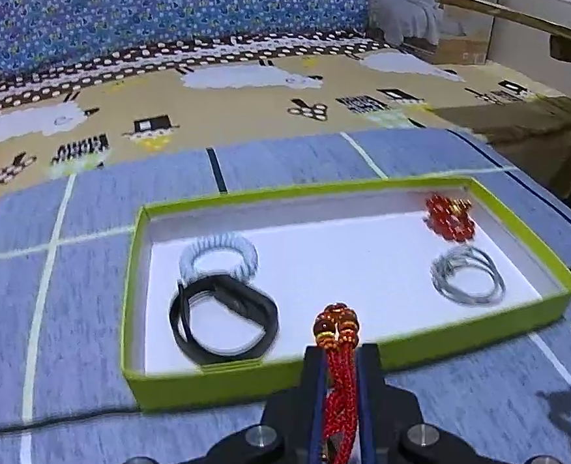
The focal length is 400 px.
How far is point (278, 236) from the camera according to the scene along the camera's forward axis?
0.304 m

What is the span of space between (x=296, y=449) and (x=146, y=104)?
2.737 feet

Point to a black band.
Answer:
(223, 321)

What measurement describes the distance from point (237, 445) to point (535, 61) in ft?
4.991

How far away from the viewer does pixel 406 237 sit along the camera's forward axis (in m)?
0.305

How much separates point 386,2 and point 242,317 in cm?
144.4

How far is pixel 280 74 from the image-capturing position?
99.5 centimetres

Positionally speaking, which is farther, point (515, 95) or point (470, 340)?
point (515, 95)

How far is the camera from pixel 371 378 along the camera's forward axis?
98 mm

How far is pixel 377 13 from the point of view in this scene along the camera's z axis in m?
1.361

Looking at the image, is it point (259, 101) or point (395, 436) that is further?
point (259, 101)

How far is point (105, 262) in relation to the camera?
0.925ft

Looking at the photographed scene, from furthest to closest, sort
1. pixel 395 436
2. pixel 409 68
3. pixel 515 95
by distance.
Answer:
pixel 409 68 > pixel 515 95 > pixel 395 436

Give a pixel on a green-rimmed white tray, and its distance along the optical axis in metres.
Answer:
(213, 386), 0.178 metres

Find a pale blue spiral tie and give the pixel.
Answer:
[218, 254]

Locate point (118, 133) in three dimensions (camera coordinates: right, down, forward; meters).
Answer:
(-0.301, -0.177, 0.662)

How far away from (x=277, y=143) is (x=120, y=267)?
0.764 feet

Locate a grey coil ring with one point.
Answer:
(468, 275)

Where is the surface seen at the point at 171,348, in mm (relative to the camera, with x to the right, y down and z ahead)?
(-67, 66, 219)

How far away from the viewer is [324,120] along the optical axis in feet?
2.293

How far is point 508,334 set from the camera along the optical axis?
215mm

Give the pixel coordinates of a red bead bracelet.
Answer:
[449, 211]
